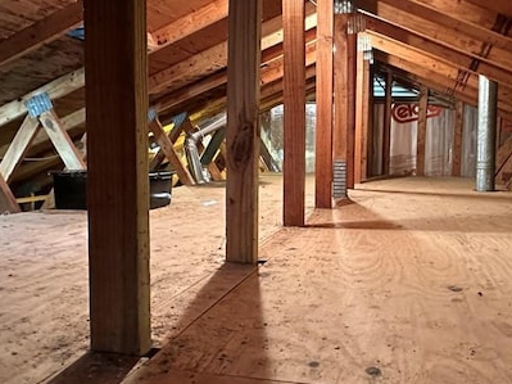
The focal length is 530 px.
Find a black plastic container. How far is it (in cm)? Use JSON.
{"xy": [78, 189], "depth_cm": 263.1}
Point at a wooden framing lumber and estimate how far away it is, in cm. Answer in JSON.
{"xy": [294, 78], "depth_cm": 201.2}
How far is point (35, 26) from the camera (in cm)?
221.7
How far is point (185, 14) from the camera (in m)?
2.78
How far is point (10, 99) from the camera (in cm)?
278.7
